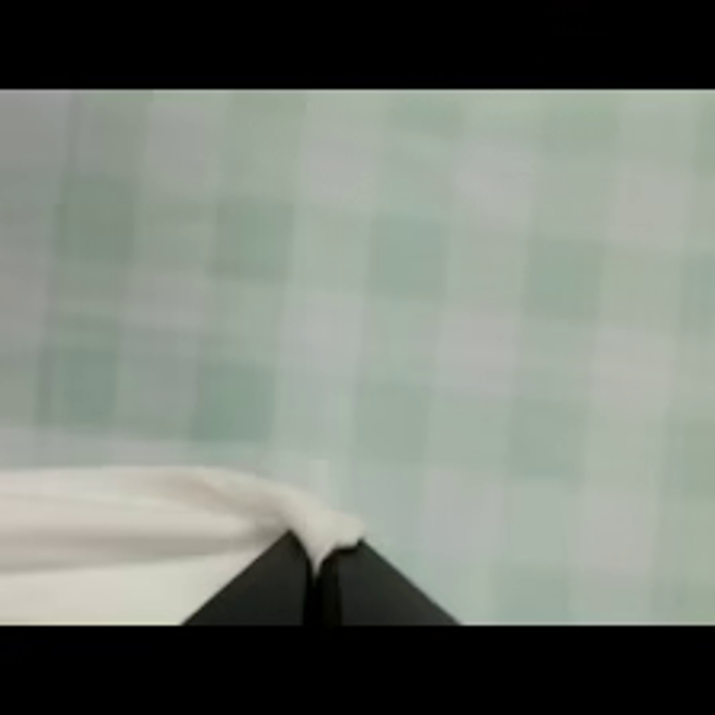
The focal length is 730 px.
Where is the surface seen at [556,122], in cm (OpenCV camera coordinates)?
(12.8, -14.3, 38.0)

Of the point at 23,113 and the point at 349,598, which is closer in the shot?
the point at 349,598

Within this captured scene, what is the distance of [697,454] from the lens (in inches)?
14.80

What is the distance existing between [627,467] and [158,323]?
250 mm

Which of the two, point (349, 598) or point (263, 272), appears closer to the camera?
point (349, 598)

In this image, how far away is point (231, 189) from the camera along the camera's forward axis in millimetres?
373

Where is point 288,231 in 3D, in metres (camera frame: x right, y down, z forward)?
(-0.011, -0.085, 0.374)

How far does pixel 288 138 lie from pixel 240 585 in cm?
28.3

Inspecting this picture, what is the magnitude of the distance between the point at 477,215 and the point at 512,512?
0.504 ft

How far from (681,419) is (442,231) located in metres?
0.16

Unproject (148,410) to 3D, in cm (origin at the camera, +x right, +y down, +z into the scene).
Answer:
(-8.2, 0.6, 37.0)

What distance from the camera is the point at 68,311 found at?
0.37 m

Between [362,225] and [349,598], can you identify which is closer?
[349,598]

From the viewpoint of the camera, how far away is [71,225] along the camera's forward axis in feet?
1.22

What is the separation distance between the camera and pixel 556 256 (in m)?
0.38

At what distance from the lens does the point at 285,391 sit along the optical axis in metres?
0.37

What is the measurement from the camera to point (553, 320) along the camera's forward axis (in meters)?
0.38

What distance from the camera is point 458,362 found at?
375 millimetres

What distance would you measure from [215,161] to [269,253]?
0.179 ft

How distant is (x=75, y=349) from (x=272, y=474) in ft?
0.39

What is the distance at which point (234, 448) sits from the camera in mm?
371
